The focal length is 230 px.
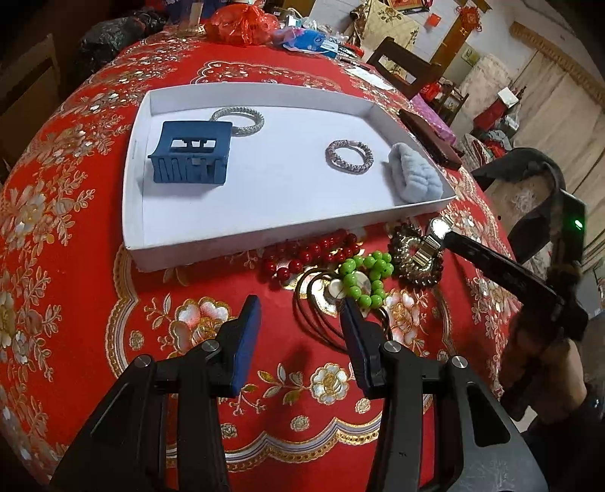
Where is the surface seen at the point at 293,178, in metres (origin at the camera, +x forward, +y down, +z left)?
(0.206, -0.063, 0.005)

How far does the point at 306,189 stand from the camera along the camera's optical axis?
204 millimetres

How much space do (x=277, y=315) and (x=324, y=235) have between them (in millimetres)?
70

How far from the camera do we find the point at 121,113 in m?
0.193

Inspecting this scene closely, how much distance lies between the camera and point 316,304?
155mm

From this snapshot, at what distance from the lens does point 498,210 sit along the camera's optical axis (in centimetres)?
97.1

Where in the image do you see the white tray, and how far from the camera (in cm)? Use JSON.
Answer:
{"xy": [132, 181], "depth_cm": 13.1}

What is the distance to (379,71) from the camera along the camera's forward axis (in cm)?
74.1

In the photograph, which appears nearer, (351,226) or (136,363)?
(136,363)

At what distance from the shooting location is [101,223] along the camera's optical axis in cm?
13.2

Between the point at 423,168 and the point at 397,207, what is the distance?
92 mm

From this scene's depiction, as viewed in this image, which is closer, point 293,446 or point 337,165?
point 293,446

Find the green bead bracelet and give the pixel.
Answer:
(365, 274)

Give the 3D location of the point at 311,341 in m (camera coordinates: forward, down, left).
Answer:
(0.143, 0.061, -0.008)

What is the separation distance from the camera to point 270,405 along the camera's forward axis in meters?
0.115

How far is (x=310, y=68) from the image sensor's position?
0.424 metres

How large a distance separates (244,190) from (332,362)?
0.145m

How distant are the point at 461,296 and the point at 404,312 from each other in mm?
98

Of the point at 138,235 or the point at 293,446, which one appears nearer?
the point at 293,446
